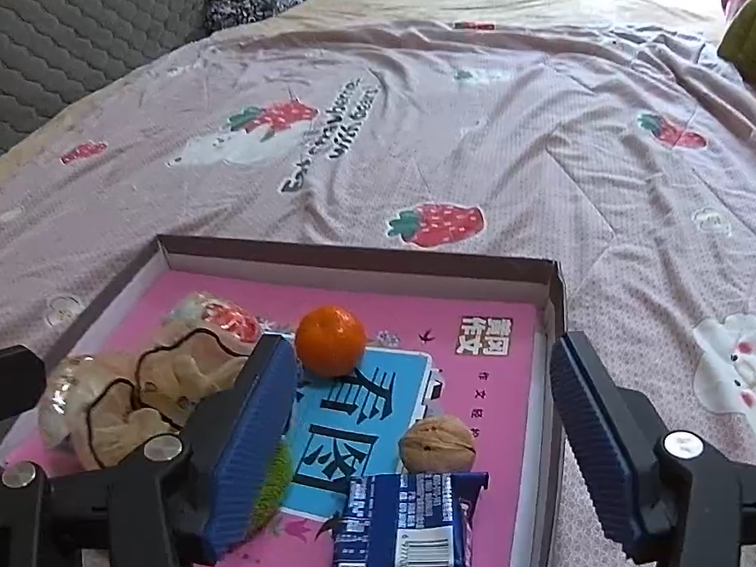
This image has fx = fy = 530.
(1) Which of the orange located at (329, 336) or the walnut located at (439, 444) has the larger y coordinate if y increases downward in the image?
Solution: The walnut
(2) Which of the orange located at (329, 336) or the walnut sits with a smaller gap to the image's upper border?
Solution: The orange
